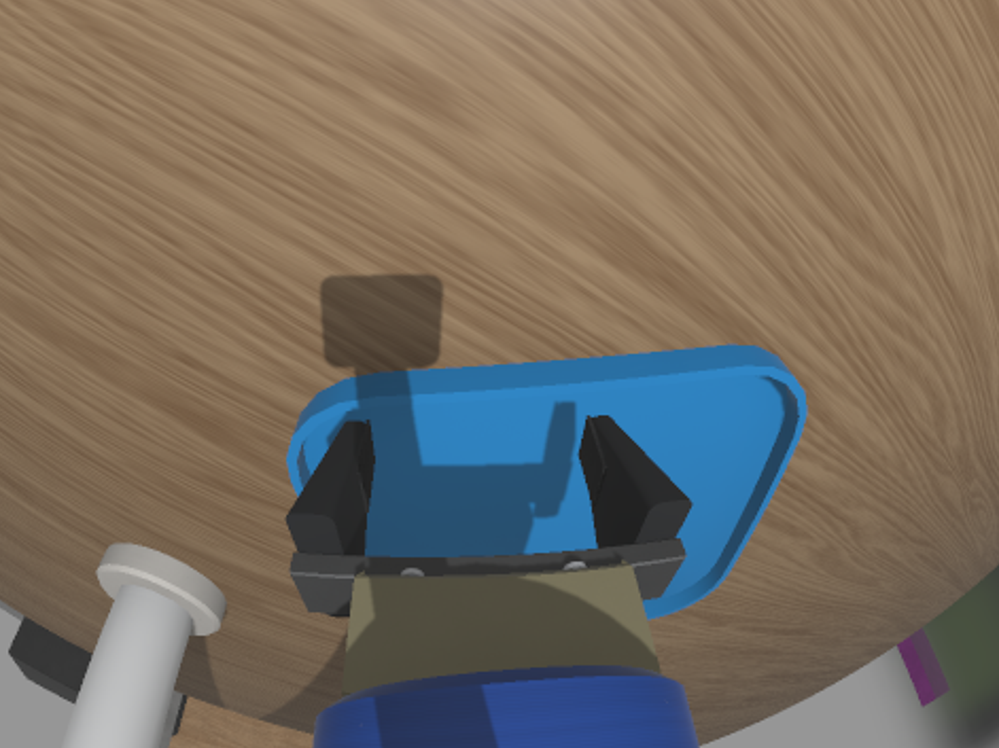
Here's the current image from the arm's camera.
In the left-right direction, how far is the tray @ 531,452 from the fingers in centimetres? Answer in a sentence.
Compared with the fingertips, the tray sits off to the side by 2.4 centimetres to the right.
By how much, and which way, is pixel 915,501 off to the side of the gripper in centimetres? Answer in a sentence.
Laterally, pixel 915,501 lies away from the gripper tips by 32.6 centimetres to the right.
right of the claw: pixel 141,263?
nope
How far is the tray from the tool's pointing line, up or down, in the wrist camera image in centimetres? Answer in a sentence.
The up/down offset of the tray from the tool axis, in the gripper frame, is 3.8 centimetres down.
